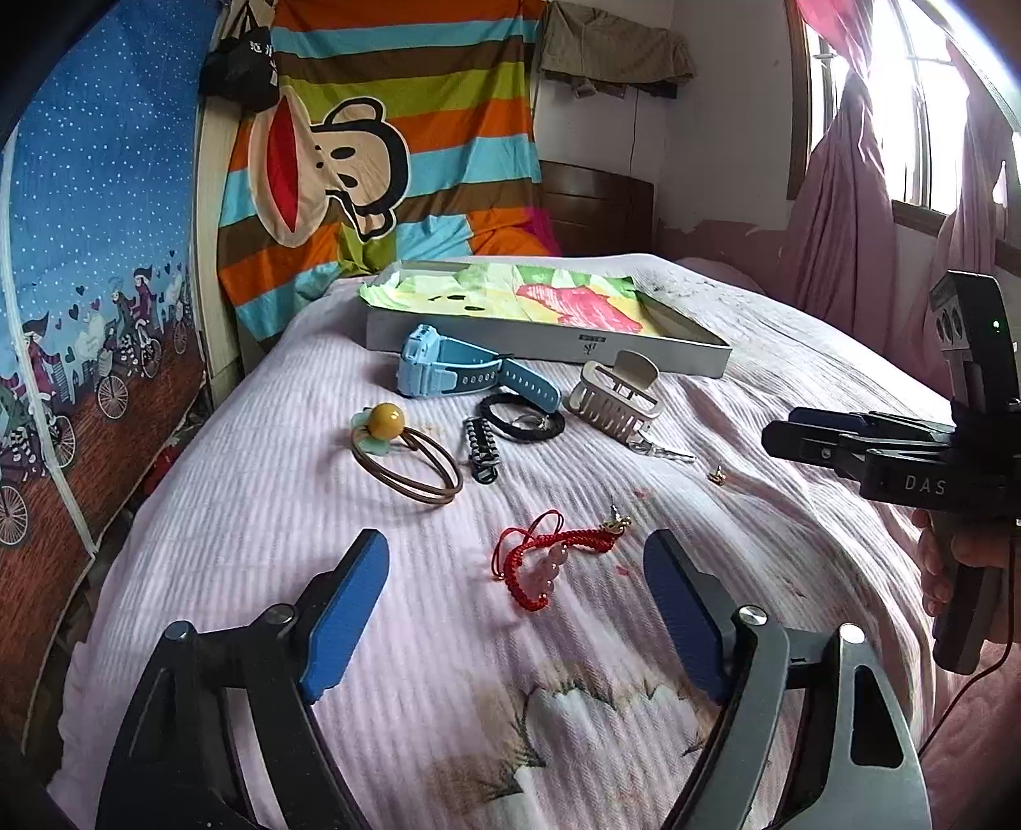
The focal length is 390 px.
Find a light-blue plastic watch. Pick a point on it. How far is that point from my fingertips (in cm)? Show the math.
Where the fingertips would meet: pixel (512, 533), depth ≈ 13.1 cm
Light-blue plastic watch: pixel (438, 364), depth ≈ 23.7 cm
Forward = object depth - fingertip depth = 23.7 - 13.1 = 10.6 cm
Right of the fingertips ≈ -4.6 cm
Down from the fingertips ≈ -7.5 cm
Distance = sqrt(forward^2 + right^2 + down^2) = sqrt(10.6^2 + (-4.6)^2 + (-7.5)^2) = 13.8 cm
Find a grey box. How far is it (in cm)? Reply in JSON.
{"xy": [686, 350], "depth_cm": 33.2}
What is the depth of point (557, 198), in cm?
160.0
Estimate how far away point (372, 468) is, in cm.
14.4
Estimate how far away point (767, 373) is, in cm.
36.7
